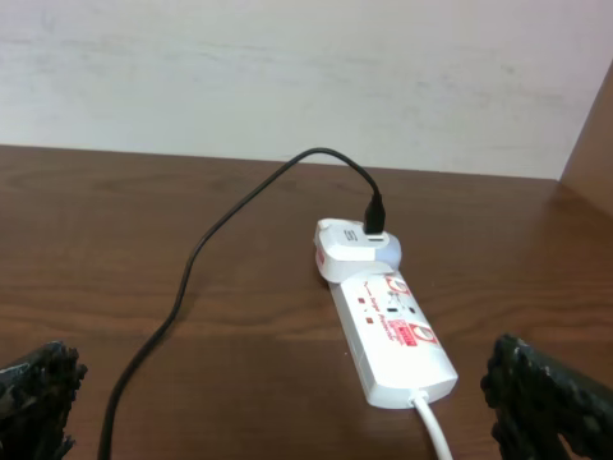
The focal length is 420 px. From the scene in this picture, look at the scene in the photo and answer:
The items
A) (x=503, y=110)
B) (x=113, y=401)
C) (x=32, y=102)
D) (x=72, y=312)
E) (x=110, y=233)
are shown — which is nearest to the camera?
(x=113, y=401)

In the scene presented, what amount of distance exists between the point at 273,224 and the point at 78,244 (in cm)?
20.2

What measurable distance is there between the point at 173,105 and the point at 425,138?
1.234ft

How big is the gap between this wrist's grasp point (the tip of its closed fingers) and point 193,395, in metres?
0.199

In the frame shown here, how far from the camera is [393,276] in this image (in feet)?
1.183

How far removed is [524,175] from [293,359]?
22.41 inches

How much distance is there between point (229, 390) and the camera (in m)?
0.275

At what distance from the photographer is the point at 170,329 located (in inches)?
12.32

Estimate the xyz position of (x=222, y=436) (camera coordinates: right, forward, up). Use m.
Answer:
(-0.051, 0.246, -0.125)

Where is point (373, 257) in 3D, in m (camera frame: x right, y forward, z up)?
(0.055, 0.349, -0.023)

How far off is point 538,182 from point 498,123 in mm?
124

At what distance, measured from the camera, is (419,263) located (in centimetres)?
44.0

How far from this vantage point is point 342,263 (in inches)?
13.54

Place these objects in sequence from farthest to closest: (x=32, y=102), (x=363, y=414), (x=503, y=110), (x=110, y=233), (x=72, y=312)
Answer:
(x=503, y=110)
(x=32, y=102)
(x=110, y=233)
(x=72, y=312)
(x=363, y=414)

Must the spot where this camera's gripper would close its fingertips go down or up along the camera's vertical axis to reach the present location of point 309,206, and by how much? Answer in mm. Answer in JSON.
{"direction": "up", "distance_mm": 63}

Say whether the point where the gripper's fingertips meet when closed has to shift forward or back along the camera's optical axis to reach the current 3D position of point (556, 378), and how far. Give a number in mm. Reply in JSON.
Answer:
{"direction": "back", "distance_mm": 18}

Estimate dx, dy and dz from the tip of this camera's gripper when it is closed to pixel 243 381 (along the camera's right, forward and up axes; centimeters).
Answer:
(-3.6, 18.8, -7.0)

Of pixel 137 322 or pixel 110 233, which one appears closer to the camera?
pixel 137 322

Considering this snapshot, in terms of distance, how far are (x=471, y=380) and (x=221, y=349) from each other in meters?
0.187

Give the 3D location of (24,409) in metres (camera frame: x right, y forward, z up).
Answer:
(-0.055, 0.076, -0.035)

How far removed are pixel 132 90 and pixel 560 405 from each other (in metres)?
0.580

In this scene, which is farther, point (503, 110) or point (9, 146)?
point (503, 110)

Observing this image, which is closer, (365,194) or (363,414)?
(363,414)

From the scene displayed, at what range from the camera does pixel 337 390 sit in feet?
0.950

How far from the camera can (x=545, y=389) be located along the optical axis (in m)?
0.077

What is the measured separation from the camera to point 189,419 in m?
0.252

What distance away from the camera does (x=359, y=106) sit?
602 mm
